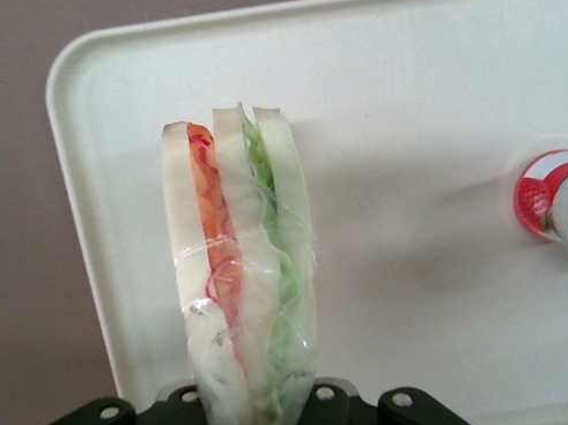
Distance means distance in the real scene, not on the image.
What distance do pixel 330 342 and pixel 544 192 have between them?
13.9cm

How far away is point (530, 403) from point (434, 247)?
0.387 feet

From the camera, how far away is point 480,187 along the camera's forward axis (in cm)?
24.2

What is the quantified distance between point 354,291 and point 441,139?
9.6 cm

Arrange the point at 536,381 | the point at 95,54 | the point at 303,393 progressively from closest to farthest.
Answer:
the point at 303,393 < the point at 95,54 < the point at 536,381

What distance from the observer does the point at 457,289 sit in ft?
0.84

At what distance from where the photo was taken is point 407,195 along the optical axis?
242 mm

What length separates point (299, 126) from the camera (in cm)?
23.3

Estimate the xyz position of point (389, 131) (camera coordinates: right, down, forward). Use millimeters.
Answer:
(55, -43, 234)

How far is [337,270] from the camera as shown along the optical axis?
0.25m

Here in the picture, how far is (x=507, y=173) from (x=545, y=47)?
0.07 m

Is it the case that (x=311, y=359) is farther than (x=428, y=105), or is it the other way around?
(x=428, y=105)

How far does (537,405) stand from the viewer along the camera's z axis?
0.27 meters

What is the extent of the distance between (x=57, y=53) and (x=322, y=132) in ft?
0.46

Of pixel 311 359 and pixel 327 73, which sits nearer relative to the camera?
pixel 311 359

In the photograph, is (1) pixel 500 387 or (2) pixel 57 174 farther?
(1) pixel 500 387

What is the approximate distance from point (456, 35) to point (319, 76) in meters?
0.07

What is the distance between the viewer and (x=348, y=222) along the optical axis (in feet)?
0.80

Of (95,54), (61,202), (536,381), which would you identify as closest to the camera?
(95,54)

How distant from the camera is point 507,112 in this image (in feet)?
0.77

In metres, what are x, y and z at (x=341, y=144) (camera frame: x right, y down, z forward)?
(0.031, -0.036, 0.235)

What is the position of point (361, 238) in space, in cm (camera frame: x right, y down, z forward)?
(4.3, 1.4, 24.7)

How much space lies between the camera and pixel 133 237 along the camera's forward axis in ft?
0.80
